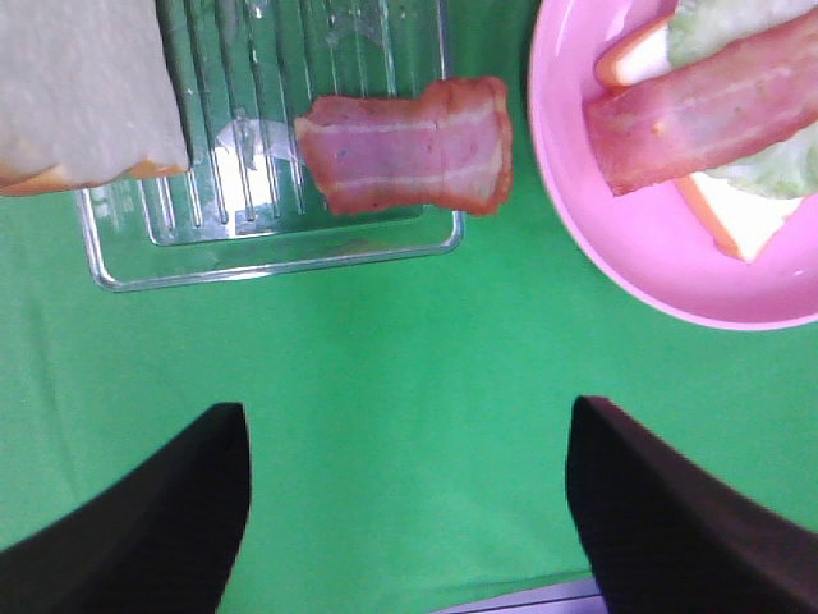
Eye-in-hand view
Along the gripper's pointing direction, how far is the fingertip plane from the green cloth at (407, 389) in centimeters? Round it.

Roughly 16 cm ahead of the tips.

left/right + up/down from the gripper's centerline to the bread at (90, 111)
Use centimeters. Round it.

Adjust 9 cm to the left and 5 cm up.

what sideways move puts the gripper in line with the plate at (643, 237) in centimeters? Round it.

Maybe 11 cm to the right.

